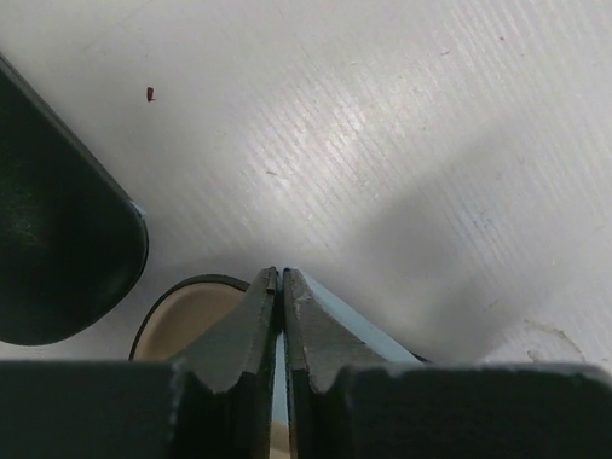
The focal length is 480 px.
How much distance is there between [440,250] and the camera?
0.639 ft

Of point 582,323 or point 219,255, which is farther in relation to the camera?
point 582,323

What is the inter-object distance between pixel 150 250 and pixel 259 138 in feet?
0.191

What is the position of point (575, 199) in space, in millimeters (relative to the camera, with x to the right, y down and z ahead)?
(112, -12, 202)

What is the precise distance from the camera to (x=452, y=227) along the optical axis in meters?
0.194

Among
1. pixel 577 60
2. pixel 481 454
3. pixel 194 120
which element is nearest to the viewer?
pixel 481 454

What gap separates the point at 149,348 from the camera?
171 millimetres

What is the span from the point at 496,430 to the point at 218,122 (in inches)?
6.14

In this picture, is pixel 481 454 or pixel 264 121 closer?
pixel 481 454

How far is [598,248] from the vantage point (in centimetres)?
20.9

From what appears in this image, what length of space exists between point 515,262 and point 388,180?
0.219ft

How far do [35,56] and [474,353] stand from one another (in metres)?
0.206

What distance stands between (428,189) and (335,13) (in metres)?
0.075

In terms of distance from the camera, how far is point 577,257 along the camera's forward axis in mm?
207

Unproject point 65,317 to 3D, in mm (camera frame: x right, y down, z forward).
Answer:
(-77, 28, 146)

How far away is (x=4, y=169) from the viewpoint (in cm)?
13.2

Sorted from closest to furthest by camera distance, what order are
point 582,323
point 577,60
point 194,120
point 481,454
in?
1. point 481,454
2. point 194,120
3. point 577,60
4. point 582,323

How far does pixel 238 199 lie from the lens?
177mm

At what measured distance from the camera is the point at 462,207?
0.634 ft

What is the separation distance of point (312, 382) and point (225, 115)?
0.126 m

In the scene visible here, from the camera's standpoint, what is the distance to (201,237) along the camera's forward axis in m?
0.177

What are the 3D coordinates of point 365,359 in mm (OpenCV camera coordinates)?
(10, 22, 82)
